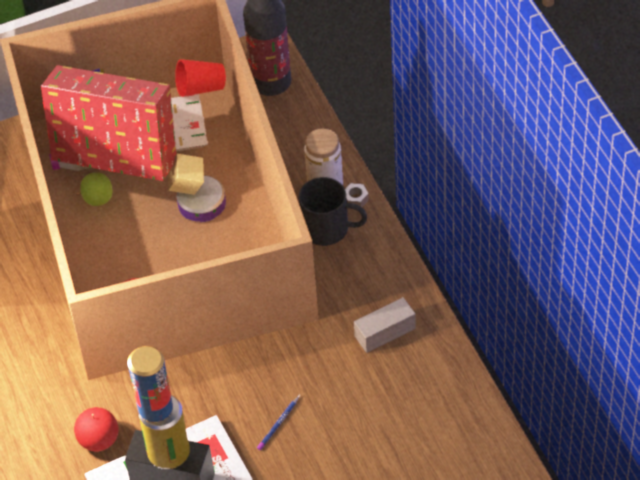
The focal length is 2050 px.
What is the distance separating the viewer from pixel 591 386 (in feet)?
12.02

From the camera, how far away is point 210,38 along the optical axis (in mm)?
3729

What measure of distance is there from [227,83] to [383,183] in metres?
0.82

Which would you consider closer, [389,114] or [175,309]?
[175,309]

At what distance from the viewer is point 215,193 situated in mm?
3600

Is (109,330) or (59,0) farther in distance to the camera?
(59,0)

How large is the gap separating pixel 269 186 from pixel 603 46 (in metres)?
1.45

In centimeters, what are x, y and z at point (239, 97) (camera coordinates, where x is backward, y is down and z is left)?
(-367.8, -25.6, 14.4)

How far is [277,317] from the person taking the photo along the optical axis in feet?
11.26

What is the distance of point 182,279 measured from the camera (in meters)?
3.28

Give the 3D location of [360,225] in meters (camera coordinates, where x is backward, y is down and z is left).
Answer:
(-3.552, -0.025, -0.070)

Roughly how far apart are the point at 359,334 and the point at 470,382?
20.1 centimetres

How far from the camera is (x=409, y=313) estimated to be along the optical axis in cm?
341.6

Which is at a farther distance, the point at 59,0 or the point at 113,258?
the point at 59,0

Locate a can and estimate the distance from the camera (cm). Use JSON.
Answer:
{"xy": [150, 383], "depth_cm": 300.0}

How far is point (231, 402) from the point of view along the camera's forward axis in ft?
11.08

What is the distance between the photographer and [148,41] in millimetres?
3690

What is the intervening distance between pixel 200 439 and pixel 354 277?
16.38 inches
